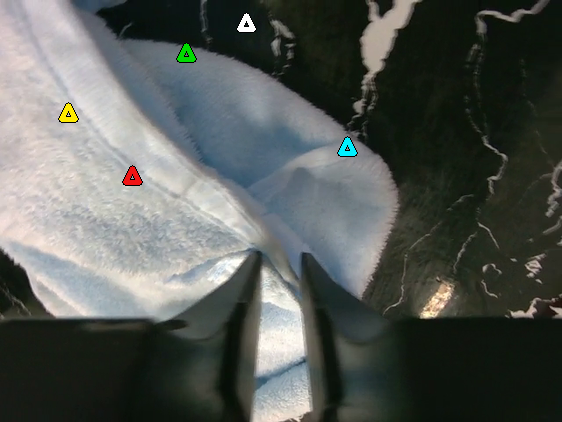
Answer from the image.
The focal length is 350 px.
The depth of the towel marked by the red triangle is 15.0 centimetres.
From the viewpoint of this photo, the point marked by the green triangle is 13.8 centimetres away.
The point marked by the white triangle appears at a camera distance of 13.2 centimetres.
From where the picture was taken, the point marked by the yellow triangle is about 14.0 centimetres away.
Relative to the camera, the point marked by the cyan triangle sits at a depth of 13.8 centimetres.
